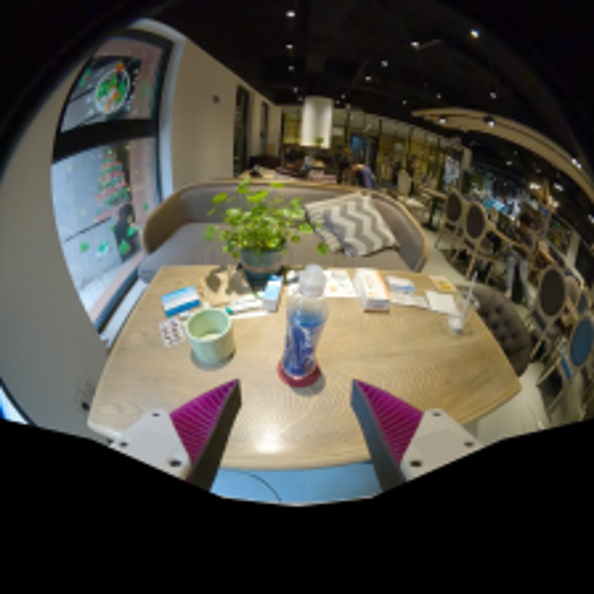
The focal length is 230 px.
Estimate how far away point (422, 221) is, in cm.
418.4
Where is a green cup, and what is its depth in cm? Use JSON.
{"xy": [208, 330], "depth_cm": 51.7}
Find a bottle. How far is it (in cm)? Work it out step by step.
Location: (308, 308)
Edge pixels: (288, 323), (322, 326)
Size in pixels = sqrt((322 - 288)**2 + (326 - 323)**2) = 34 px
Real size ~ 5.2 cm
Depth = focal length * real size / size in pixels = 230 * 5.2 / 34 = 35.2 cm
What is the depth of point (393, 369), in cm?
48.9
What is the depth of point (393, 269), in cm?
132.8
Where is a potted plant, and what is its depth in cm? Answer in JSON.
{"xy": [258, 234], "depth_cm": 60.5}
